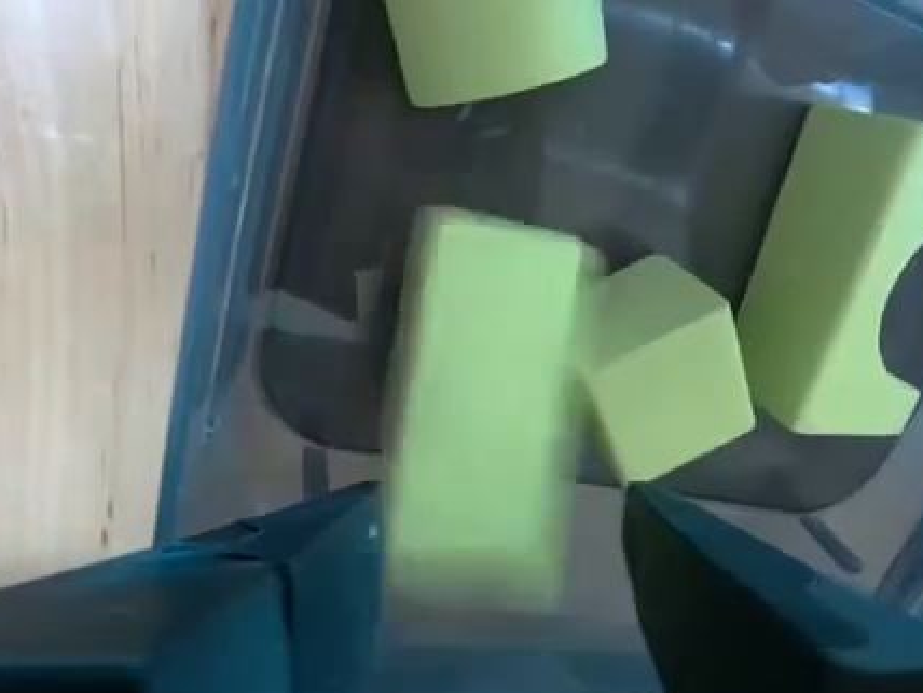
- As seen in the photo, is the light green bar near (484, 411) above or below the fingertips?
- The light green bar near (484, 411) appears above the fingertips in the photo.
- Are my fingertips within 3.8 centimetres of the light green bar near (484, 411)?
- Yes.
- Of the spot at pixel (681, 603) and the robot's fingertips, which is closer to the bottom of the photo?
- The spot at pixel (681, 603) is closer to the bottom edge than the robot's fingertips.
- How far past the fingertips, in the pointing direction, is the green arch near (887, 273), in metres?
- 0.028 metres forward.
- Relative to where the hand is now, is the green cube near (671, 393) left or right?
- Right for the green cube near (671, 393).
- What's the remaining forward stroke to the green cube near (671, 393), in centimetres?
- Around 2.6 centimetres forward.
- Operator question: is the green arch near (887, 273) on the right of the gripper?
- Yes.
